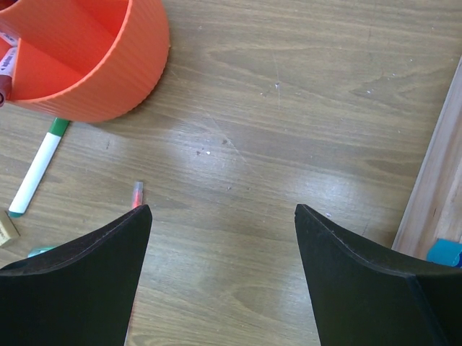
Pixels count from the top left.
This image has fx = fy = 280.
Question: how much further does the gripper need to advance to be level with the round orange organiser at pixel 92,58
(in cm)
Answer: 14.1

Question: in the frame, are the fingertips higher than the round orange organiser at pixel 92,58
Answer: no

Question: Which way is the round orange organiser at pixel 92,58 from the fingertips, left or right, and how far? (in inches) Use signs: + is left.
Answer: +4.3

